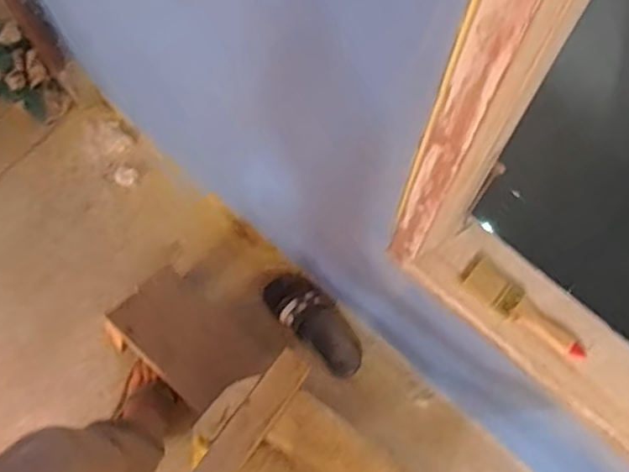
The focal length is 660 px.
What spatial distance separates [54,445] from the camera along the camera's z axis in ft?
2.80

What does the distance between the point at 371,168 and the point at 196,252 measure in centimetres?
49.2

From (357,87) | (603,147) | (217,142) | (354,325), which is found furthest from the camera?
(603,147)

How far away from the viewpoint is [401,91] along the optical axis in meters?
1.05

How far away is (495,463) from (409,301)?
0.40 meters

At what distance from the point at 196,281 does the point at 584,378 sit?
0.85 meters

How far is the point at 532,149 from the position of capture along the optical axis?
5.380ft

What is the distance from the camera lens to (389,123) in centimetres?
106.6

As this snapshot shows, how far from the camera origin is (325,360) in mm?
1315

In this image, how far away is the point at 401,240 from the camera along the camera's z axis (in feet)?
2.70

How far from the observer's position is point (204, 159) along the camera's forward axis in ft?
3.96

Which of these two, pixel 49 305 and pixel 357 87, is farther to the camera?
pixel 49 305

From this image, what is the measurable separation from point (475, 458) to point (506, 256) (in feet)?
1.89

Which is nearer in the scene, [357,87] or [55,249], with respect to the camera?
[357,87]

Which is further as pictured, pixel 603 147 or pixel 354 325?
pixel 603 147

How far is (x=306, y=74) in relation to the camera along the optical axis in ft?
3.53

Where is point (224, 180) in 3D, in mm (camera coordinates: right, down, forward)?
(-162, -101, 1197)

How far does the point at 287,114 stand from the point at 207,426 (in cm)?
56.9

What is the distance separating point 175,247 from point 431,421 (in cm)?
63.7

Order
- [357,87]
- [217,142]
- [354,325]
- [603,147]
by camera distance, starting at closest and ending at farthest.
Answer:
[357,87] < [217,142] < [354,325] < [603,147]

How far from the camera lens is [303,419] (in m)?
0.79

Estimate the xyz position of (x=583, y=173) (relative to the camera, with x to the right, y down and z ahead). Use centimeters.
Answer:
(66.9, -15.6, 161.2)

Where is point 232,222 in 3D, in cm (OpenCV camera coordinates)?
(-17.8, -3.0, 143.3)
